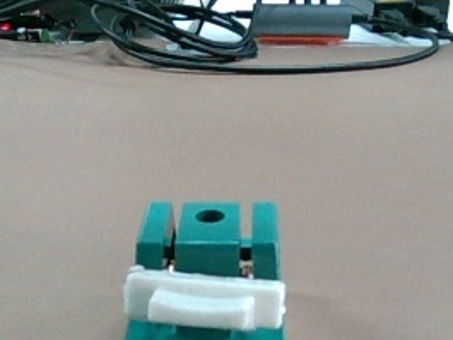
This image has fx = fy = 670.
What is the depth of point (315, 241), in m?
0.284
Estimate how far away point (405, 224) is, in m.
0.298
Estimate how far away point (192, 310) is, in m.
0.151
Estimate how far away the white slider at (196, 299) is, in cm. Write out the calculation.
True size ≈ 3.8 cm
Edge pixels: (123, 292), (285, 309)
Apparent size = √((285 − 123)² + (309 − 292)²) = 163 px
Depth = focal length × true size ÷ apparent size = 670 × 3.8 ÷ 163 = 15.6 cm
